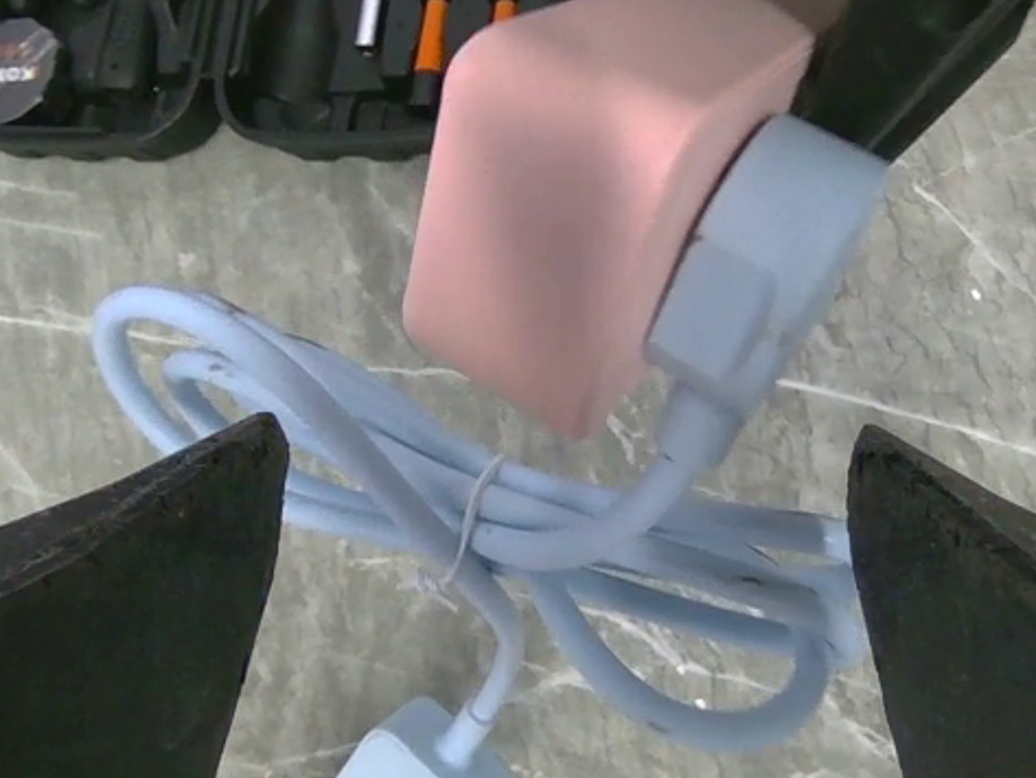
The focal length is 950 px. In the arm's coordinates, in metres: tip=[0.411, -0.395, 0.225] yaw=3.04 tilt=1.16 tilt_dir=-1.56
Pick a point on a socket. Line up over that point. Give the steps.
Socket: pixel (596, 213)
Going straight down, the gripper lands at: (565, 441)
Offset right in the image ≈ 0.020 m
Offset up in the image ≈ 0.013 m
Image right, in the arm's axes = (cos(yaw), sin(yaw)) = (cos(3.04), sin(3.04)) = (-0.995, 0.101)
Image up, in the arm's axes = (-sin(yaw), cos(yaw)) = (-0.101, -0.995)
Move = offset right × image right + offset up × image up = 0.020 × (-0.995, 0.101) + 0.013 × (-0.101, -0.995) = (-0.021, -0.011) m
Goal = tip + move = (0.411, -0.395) + (-0.021, -0.011) = (0.390, -0.406) m
Length of the move = √((-0.021)² + (-0.011)²) = 0.024 m
Lined up before the move (within 0.02 m)? 0.024 ≥ 0.02, so no
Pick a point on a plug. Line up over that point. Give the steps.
Plug: pixel (763, 250)
Going straight down, the gripper lands at: (565, 441)
Offset right in the image ≈ 0.035 m
Offset up in the image ≈ 0.014 m
Image right, in the arm's axes = (cos(yaw), sin(yaw)) = (cos(3.04), sin(3.04)) = (-0.995, 0.101)
Image up, in the arm's axes = (-sin(yaw), cos(yaw)) = (-0.101, -0.995)
Move = offset right × image right + offset up × image up = 0.035 × (-0.995, 0.101) + 0.014 × (-0.101, -0.995) = (-0.036, -0.010) m
Goal = tip + move = (0.411, -0.395) + (-0.036, -0.010) = (0.375, -0.405) m
Length of the move = √((-0.036)² + (-0.010)²) = 0.037 m
Lined up before the move (within 0.02 m)? 0.037 ≥ 0.02, so no
